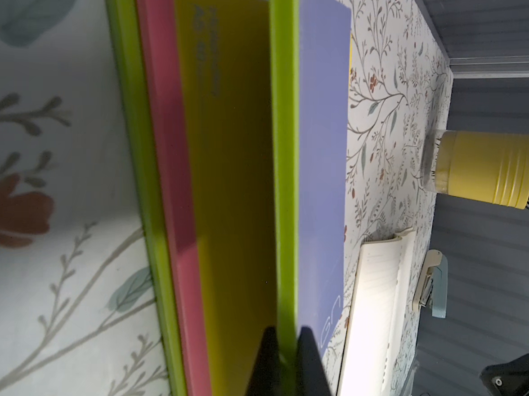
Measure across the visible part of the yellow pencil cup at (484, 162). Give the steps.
Actual span ≈ 10.5 cm
Edges: (479, 200), (489, 133)
Span in pixels = √((489 - 479)² + (200 - 133)²) = 68 px
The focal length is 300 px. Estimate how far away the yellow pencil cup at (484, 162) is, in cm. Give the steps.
Depth = focal length · actual span / span in pixels = 300 · 10.5 / 68 = 46.3 cm
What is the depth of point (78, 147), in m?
0.086
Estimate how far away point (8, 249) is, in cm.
7.6
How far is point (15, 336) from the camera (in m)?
0.079
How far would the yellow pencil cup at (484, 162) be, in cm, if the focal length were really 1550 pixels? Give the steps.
Depth = focal length · actual span / span in pixels = 1550 · 10.5 / 68 = 239.3 cm
